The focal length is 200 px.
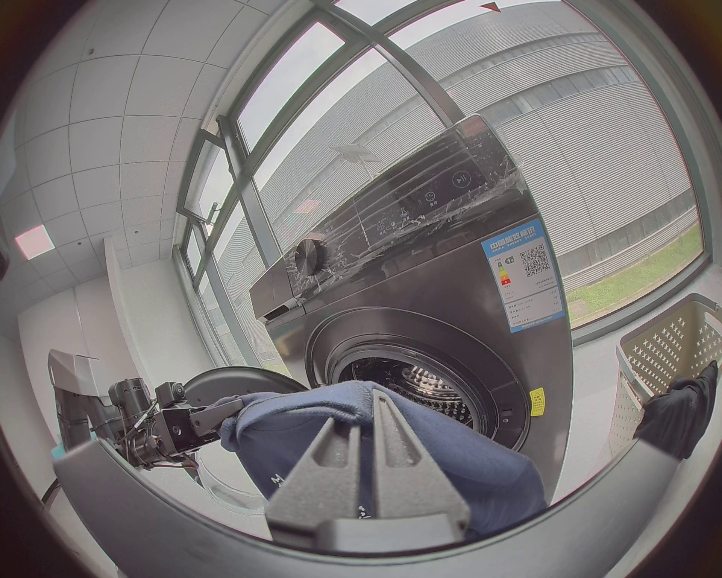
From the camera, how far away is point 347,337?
337mm

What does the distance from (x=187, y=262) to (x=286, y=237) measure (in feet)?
10.705

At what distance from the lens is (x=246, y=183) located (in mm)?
1466

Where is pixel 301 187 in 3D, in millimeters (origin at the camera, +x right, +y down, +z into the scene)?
(-423, -716, 1257)

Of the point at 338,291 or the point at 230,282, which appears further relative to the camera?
the point at 230,282

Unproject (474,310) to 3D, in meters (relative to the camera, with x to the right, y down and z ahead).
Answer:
(0.130, 0.026, 0.205)

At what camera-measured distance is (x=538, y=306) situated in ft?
0.539

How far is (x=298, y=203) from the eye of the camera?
51.52 inches

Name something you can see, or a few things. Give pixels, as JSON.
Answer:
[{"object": "black garment", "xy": [676, 411]}, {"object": "beige perforated plastic laundry basket", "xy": [666, 338]}]

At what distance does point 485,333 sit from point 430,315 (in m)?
0.071

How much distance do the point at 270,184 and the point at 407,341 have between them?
1.686m

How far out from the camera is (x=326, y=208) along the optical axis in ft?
3.914

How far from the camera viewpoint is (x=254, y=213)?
4.723ft

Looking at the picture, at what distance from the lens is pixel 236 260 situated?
1986mm

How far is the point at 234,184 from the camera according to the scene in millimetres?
1480

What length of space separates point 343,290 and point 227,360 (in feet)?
12.695

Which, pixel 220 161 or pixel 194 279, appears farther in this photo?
pixel 194 279

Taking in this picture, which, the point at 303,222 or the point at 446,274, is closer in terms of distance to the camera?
the point at 446,274
